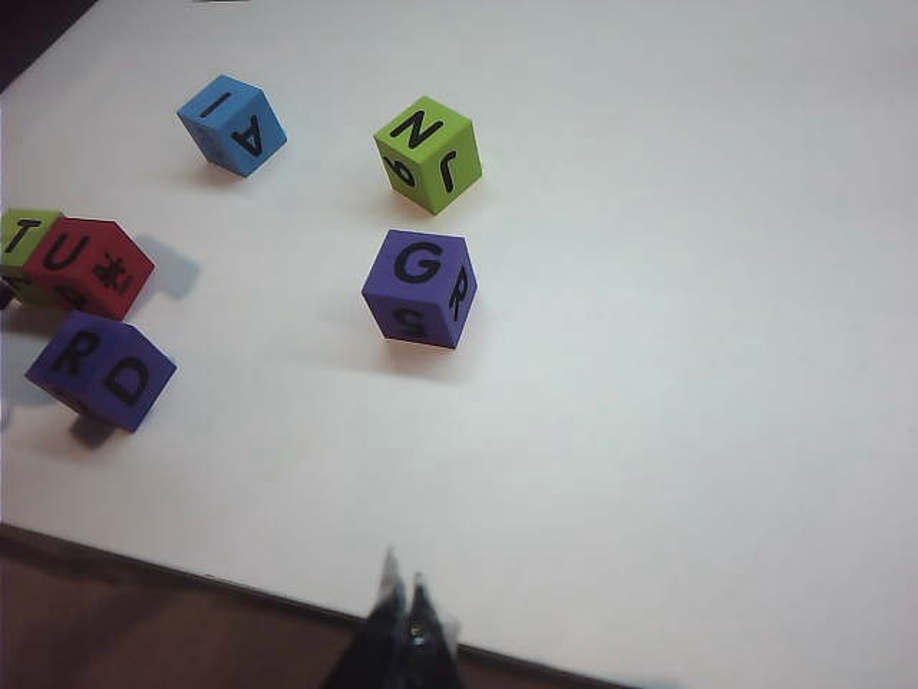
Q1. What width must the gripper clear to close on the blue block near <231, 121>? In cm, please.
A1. About 7.0 centimetres.

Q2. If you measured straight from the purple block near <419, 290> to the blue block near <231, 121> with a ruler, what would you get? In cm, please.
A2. About 23.9 centimetres.

